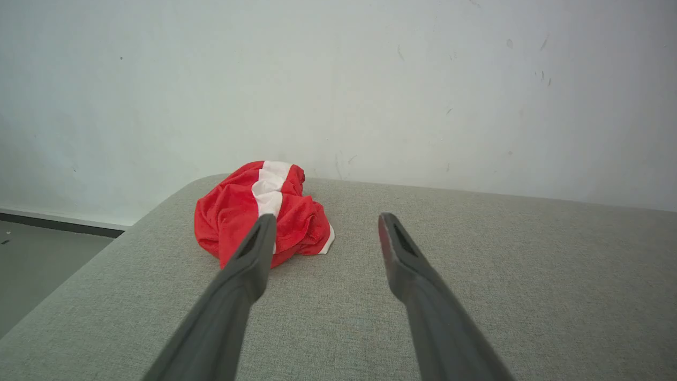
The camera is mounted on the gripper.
depth from camera for the surface at column 160, row 318
Reply in plain English. Answer: The z-distance from the camera to the surface at column 160, row 318 is 0.253 metres.
please estimate depth for the surface at column 303, row 95
Reply in plain English. Answer: The surface at column 303, row 95 has a depth from the camera of 0.591 metres.
What's the distance from my viewpoint to the surface at column 628, row 57? Reply in plain English. Answer: The depth of the surface at column 628, row 57 is 0.464 metres.
